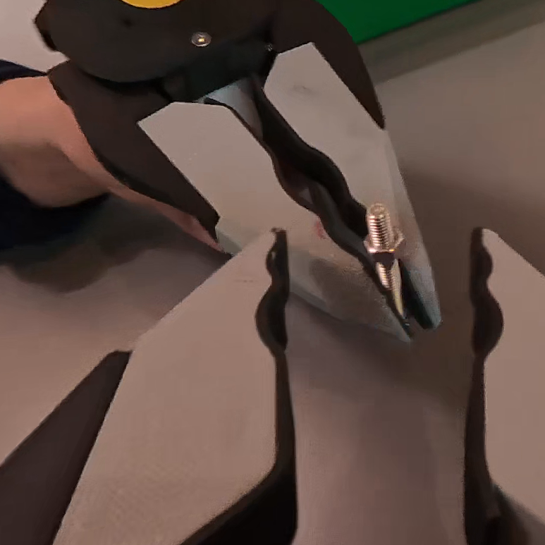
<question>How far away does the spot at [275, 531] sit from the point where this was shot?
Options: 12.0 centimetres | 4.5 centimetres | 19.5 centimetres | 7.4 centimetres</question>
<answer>7.4 centimetres</answer>
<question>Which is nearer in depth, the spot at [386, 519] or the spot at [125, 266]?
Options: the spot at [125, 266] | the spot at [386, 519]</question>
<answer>the spot at [386, 519]</answer>
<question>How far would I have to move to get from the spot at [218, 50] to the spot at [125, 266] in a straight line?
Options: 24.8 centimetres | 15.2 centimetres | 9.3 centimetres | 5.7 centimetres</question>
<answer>15.2 centimetres</answer>
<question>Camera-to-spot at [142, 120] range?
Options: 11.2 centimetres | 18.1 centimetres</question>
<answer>18.1 centimetres</answer>
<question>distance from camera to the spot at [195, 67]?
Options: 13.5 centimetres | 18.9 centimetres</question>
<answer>18.9 centimetres</answer>
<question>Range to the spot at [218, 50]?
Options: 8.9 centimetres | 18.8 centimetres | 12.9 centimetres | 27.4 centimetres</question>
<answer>18.8 centimetres</answer>
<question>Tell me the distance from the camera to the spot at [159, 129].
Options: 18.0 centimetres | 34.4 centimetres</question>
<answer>18.0 centimetres</answer>
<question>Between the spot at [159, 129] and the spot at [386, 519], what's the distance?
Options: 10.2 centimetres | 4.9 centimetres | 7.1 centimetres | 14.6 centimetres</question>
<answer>14.6 centimetres</answer>
